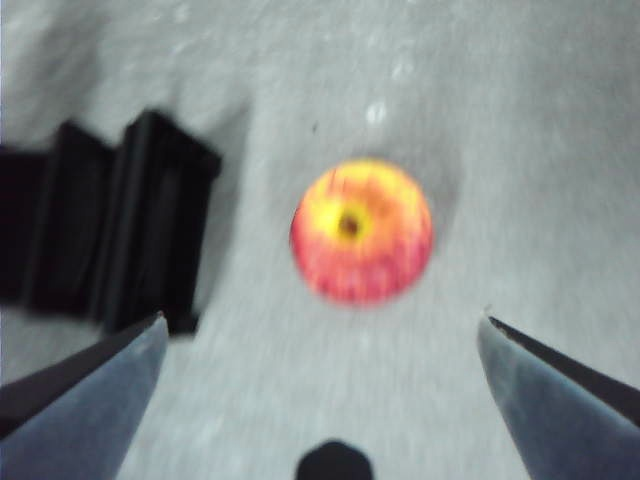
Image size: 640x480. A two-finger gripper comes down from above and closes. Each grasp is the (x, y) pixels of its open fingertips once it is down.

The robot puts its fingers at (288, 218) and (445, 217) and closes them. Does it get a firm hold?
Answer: Yes

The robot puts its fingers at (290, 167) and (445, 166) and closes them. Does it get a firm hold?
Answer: No

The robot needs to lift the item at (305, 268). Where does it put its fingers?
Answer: [[303, 294], [424, 178]]

